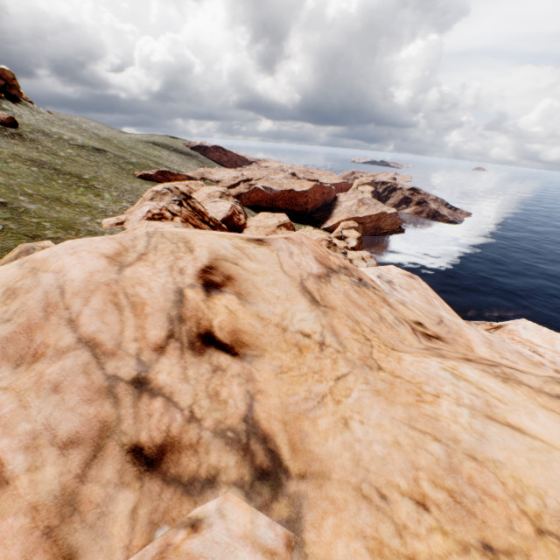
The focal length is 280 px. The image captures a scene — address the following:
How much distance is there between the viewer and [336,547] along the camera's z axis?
2795 millimetres

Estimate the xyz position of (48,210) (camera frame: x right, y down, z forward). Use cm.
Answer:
(-3004, -903, 3634)

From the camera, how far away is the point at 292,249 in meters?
8.45

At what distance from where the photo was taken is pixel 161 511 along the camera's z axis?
2.71 metres

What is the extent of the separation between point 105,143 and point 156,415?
9194 cm

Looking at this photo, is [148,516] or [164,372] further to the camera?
[164,372]

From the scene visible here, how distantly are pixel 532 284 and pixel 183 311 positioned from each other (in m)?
81.0

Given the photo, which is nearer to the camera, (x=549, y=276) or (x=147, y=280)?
(x=147, y=280)

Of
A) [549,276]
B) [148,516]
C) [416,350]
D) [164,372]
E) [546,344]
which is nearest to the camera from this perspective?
[148,516]

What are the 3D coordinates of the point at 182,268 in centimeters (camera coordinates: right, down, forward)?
(-204, -25, 587)

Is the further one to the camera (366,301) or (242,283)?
(366,301)

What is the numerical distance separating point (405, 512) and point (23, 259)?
708 centimetres

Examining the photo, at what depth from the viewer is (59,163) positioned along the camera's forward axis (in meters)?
52.6

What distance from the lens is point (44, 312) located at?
13.7ft

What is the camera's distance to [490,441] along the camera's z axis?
4.43 metres

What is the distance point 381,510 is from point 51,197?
51.5 m

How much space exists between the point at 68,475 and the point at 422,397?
522 centimetres

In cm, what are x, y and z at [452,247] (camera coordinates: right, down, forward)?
(4907, -932, 7950)

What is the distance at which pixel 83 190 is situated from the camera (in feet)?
154

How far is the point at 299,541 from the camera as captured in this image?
2742 millimetres

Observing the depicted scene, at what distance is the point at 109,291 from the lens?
4.73 m

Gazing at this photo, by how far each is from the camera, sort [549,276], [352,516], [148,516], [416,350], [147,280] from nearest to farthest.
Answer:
1. [148,516]
2. [352,516]
3. [147,280]
4. [416,350]
5. [549,276]

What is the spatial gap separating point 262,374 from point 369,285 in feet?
21.6
